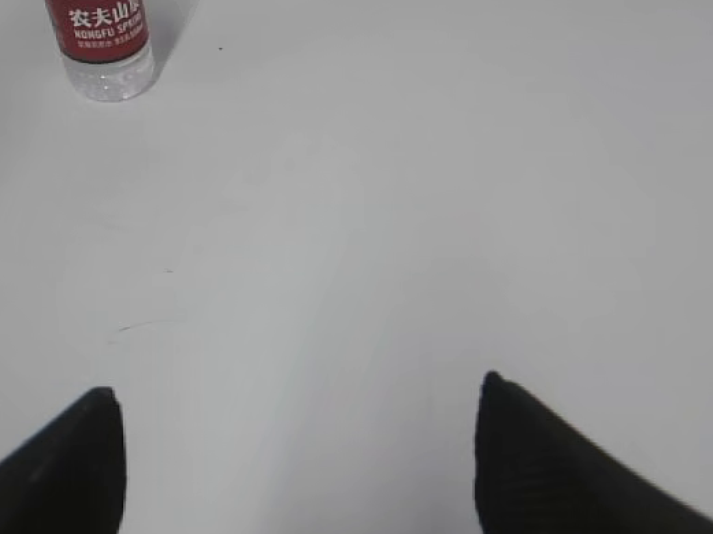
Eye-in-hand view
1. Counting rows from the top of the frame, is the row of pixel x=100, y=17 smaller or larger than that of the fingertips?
smaller
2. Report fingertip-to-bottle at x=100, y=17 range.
roughly 38.6 centimetres
